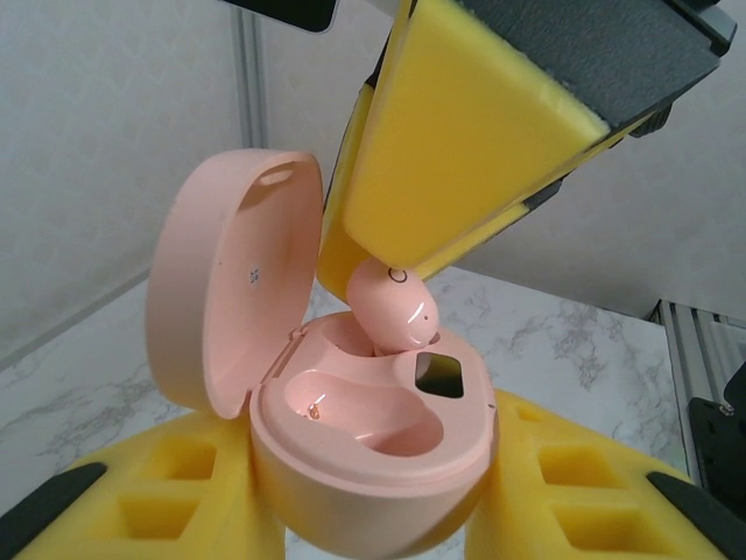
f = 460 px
(1) If the robot picked up the peach earbud and set it down at the peach charging case at (392, 477), would the object move farther from the camera or closer to the camera?
Solution: Closer.
(2) Image-space vertical direction of the peach charging case at (392, 477) relative to the peach earbud: up or down?
Solution: Down.
